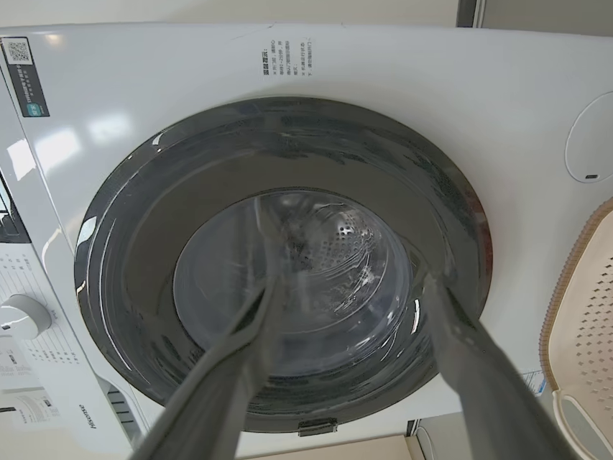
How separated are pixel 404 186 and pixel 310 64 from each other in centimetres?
14.4

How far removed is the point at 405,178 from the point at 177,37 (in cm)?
23.7

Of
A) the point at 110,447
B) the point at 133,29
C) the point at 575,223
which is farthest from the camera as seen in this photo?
the point at 110,447

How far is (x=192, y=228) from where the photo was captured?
374 millimetres

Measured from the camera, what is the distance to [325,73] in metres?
0.319

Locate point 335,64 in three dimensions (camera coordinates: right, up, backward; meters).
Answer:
(0.026, 0.150, -0.316)

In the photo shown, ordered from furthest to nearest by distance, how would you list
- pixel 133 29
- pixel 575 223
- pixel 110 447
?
pixel 110 447 > pixel 575 223 > pixel 133 29

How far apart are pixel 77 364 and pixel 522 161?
607 mm

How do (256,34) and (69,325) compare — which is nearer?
(256,34)

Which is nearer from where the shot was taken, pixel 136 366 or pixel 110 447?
pixel 136 366

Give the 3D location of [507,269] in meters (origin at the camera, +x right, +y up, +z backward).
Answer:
(0.259, -0.052, -0.429)

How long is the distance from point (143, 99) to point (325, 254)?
0.876 ft

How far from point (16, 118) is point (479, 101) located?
434 mm

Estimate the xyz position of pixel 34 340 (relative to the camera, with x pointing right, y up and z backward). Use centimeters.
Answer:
(-34.5, -14.0, -48.3)

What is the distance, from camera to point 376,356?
51.4 centimetres

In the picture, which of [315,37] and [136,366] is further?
[136,366]

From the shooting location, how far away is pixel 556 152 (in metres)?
0.353

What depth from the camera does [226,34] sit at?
0.306 meters

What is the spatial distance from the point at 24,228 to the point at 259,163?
26.9 centimetres

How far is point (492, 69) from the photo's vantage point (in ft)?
1.023

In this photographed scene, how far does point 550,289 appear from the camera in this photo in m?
0.448

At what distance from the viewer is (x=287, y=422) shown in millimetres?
515

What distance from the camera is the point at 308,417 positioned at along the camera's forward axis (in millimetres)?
517
